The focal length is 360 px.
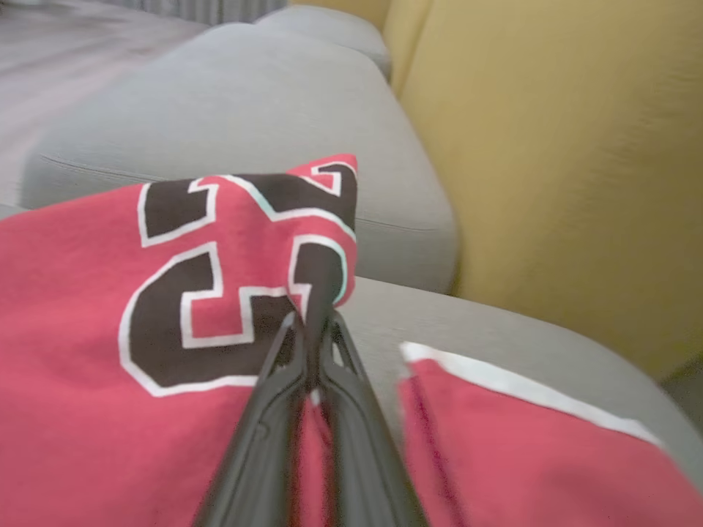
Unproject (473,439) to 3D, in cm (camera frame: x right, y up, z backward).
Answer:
(4.7, -6.8, -14.0)

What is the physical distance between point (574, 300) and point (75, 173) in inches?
21.90

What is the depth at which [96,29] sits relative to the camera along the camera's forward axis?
82.39 inches

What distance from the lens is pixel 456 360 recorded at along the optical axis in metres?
0.175

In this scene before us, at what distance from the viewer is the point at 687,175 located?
32.8cm

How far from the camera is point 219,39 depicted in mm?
837

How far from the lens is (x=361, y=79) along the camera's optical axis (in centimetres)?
85.4

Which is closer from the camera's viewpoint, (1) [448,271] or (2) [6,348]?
(2) [6,348]

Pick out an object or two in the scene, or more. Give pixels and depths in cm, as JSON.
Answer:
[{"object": "mustard-yellow upholstered backrest", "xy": [573, 146], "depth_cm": 37.9}, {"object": "red jersey garment", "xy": [24, 307], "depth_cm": 10.4}]

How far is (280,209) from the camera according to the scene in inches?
4.04

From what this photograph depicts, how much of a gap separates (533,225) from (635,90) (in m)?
0.140

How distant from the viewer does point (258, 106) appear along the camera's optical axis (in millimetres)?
525

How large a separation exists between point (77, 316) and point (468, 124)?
2.126 feet

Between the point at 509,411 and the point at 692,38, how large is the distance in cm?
33.4

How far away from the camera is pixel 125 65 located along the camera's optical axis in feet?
5.515

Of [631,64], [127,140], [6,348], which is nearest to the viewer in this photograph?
[6,348]

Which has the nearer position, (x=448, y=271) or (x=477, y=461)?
(x=477, y=461)

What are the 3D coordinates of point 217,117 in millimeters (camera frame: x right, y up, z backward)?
(-176, 191, -470)
